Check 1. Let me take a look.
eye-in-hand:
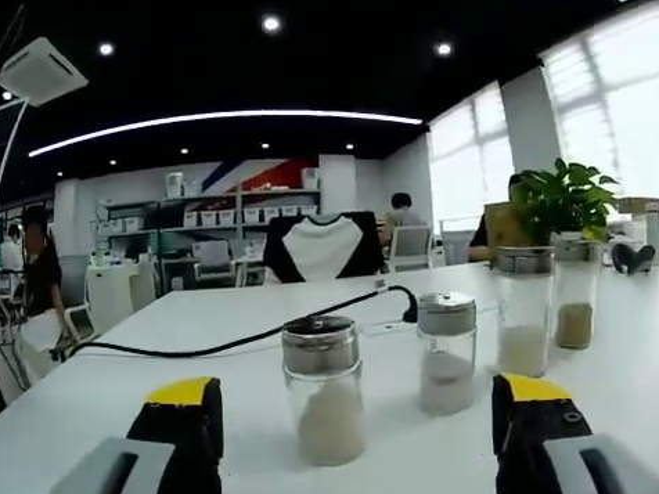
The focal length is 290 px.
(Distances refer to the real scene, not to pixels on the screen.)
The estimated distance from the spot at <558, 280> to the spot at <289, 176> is 5147 millimeters.
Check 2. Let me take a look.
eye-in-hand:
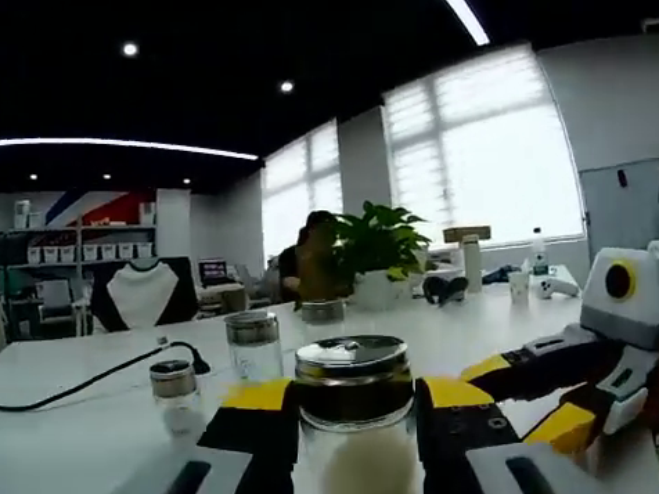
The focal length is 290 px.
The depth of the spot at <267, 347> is 270 millimeters.
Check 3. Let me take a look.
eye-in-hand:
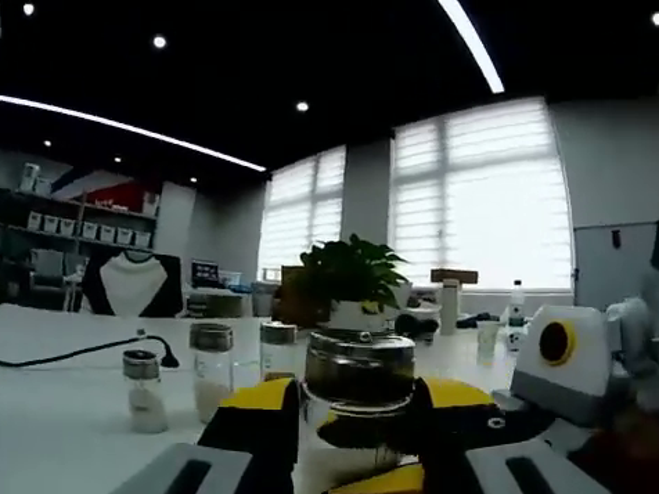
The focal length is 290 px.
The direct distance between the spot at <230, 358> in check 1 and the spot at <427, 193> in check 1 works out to 4379 millimeters.
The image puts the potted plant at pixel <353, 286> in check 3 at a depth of 988 millimeters.
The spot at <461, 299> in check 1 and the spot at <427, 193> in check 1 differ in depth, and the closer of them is the spot at <461, 299> in check 1.
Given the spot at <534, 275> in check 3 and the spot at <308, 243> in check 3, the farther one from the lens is the spot at <308, 243> in check 3.
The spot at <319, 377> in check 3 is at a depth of 100 millimeters.
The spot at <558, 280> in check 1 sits 253 millimeters from the camera.
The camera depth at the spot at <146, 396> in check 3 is 239 millimeters.
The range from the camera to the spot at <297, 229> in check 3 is 3921 millimeters.
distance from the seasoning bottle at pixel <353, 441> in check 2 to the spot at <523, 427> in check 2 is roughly 212 millimeters
